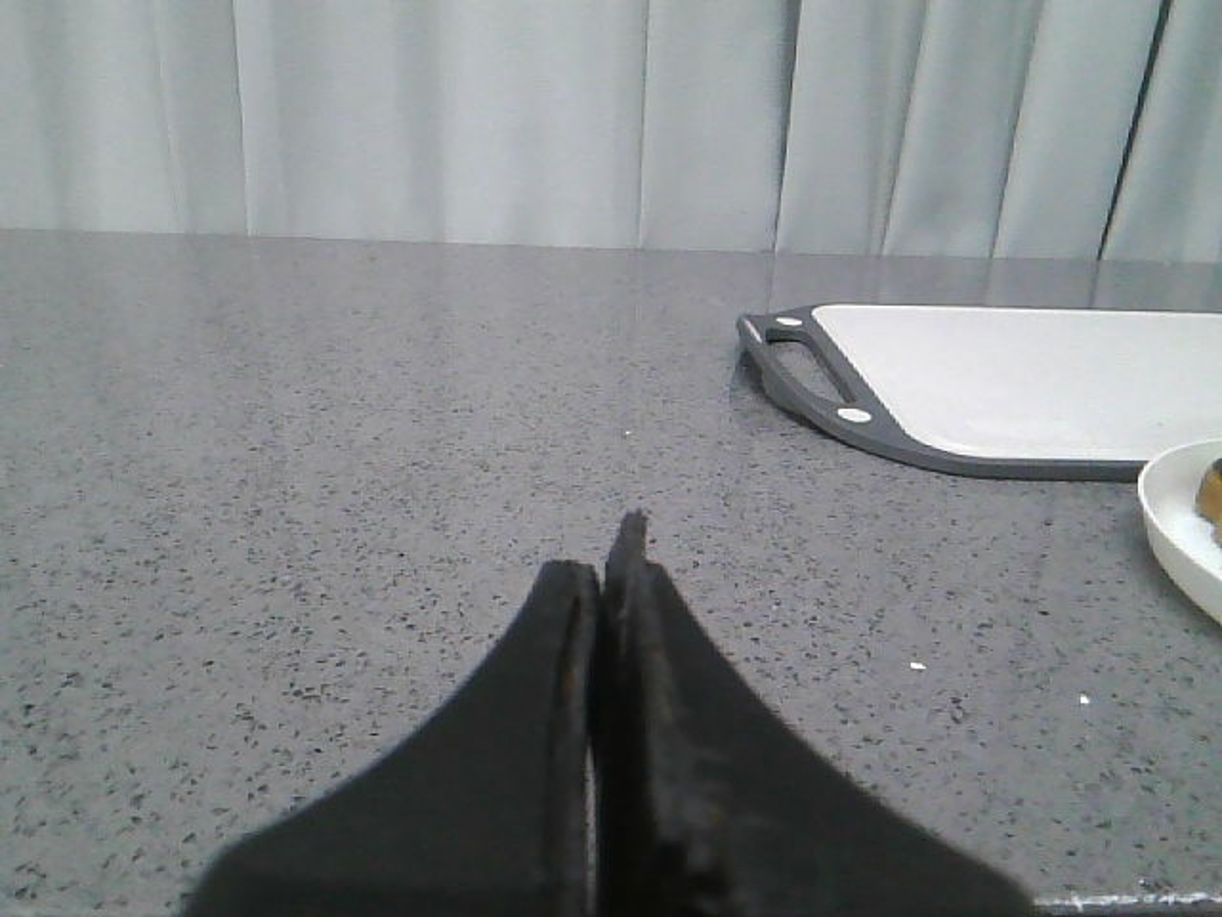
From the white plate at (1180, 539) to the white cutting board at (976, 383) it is 159 mm.
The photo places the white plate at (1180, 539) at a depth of 335 mm.
